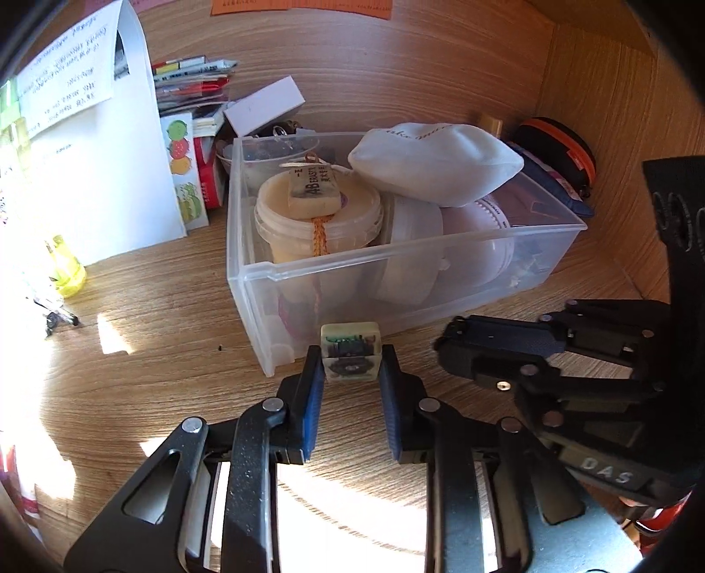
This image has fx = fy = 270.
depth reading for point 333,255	9.5 cm
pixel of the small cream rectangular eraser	350,356
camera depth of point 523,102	32.4 cm
